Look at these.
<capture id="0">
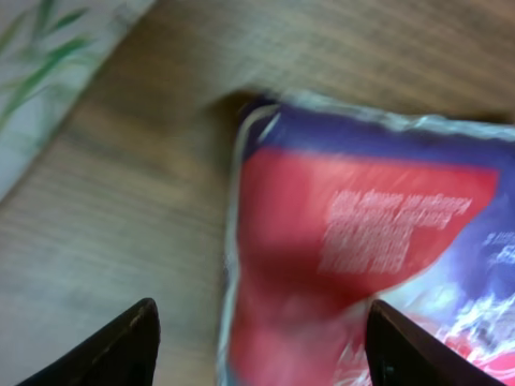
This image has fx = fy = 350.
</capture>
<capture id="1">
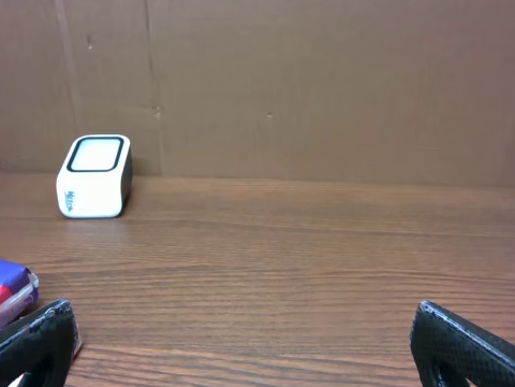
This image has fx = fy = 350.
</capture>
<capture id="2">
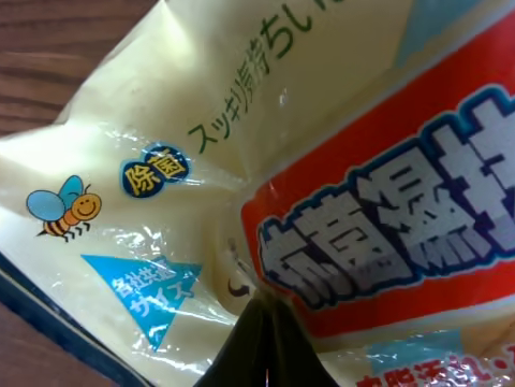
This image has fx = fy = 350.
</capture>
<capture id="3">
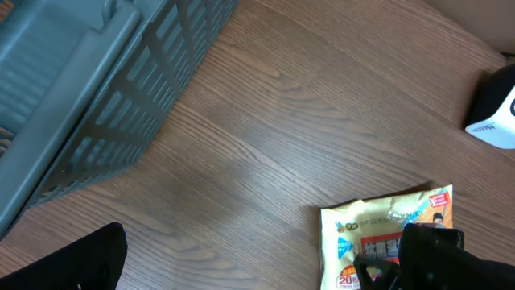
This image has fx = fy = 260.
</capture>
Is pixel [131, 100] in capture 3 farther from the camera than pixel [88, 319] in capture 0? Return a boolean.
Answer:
True
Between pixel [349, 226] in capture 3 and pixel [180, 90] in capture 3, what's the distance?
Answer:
Approximately 12.3 in.
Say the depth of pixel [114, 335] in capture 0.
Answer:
Approximately 2.8 in.
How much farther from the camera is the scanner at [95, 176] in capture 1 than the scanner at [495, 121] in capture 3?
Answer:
3.6 in.
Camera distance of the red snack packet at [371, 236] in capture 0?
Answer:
Approximately 4.2 in.
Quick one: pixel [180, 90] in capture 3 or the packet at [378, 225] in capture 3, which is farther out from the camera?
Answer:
The packet at [378, 225] in capture 3.
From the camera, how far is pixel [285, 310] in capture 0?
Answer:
Approximately 4.3 in.
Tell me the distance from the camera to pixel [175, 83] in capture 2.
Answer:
Approximately 4.2 in.
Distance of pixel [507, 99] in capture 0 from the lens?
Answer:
Approximately 5.8 in.
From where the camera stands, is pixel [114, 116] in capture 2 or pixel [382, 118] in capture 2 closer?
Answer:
Pixel [382, 118] in capture 2.
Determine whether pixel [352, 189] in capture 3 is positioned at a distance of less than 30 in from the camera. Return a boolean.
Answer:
True
